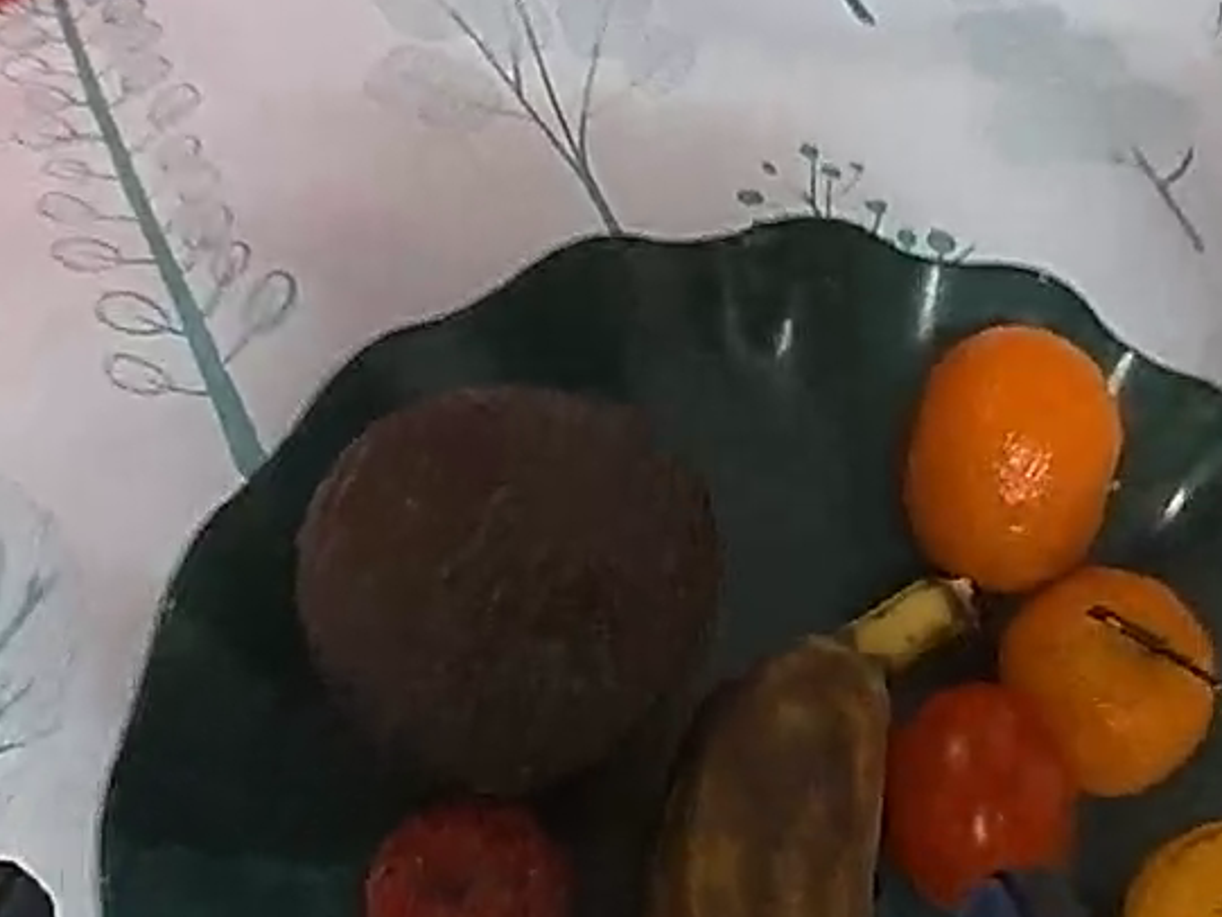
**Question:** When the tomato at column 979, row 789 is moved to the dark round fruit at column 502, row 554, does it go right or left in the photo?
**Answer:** left

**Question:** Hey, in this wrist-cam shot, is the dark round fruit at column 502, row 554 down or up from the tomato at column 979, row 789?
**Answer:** up

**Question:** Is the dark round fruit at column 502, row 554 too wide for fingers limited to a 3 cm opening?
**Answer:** yes

